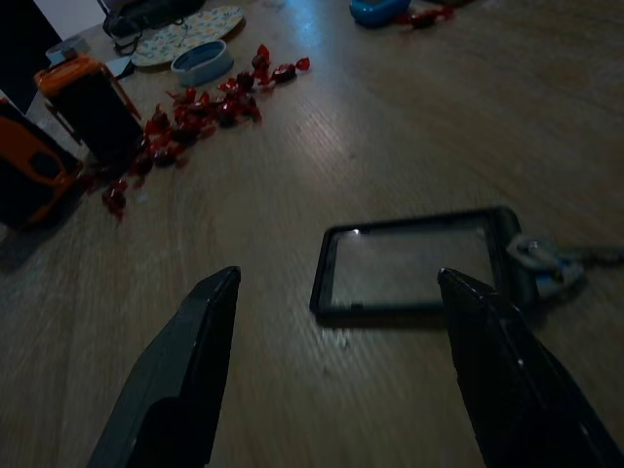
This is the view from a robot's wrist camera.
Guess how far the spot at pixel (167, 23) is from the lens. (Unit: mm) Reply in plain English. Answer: The distance between the lens and the spot at pixel (167, 23) is 712 mm.
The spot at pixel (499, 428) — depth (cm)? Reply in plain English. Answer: The spot at pixel (499, 428) sits 7.5 cm from the camera.
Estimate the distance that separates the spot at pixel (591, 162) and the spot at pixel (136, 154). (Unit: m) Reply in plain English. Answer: The 3D distance between the spot at pixel (591, 162) and the spot at pixel (136, 154) comes to 0.379 m.
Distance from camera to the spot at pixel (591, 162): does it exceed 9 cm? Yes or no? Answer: Yes.
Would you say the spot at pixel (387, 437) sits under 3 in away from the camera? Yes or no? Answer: No.
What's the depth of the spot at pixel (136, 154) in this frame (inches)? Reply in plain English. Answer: Along the camera's viewing axis, the spot at pixel (136, 154) is 15.5 in out.
